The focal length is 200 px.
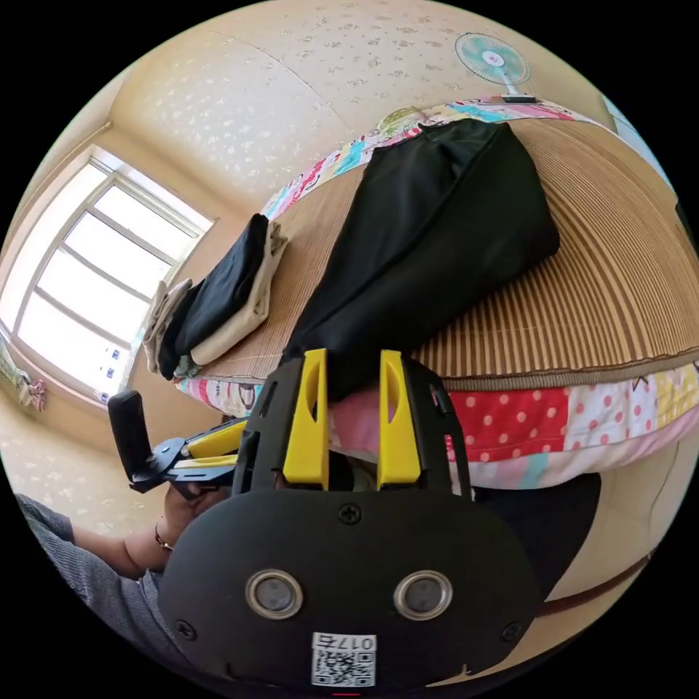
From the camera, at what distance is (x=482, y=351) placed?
0.623 ft

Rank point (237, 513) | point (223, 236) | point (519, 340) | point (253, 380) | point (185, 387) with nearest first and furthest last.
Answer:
point (237, 513) → point (519, 340) → point (253, 380) → point (185, 387) → point (223, 236)

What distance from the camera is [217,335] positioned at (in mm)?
495

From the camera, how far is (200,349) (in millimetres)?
533

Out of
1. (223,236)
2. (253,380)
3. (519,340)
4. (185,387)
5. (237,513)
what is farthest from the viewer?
(223,236)

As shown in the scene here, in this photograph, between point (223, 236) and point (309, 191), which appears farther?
point (223, 236)

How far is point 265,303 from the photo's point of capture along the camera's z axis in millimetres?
483

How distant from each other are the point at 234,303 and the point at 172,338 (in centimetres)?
41.5

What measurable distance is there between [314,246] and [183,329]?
536mm

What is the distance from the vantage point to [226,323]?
47.5 cm

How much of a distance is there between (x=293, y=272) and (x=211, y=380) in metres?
0.43

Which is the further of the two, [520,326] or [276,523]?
[520,326]

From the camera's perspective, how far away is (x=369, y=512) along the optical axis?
4.5 cm

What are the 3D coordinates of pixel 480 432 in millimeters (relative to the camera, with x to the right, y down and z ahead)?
(134, 73, 175)

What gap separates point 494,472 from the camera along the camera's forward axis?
172mm

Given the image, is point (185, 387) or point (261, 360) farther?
point (185, 387)

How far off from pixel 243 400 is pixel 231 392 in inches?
2.70

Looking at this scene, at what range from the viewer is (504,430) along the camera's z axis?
162 mm

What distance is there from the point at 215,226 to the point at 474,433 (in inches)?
107.92

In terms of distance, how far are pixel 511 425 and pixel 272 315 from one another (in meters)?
0.50

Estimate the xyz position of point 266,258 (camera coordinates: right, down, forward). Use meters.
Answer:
(-0.232, -0.287, 0.497)

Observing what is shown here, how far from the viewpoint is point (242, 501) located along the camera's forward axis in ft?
0.15

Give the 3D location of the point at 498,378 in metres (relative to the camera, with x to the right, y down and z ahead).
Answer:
(0.150, 0.018, 0.173)
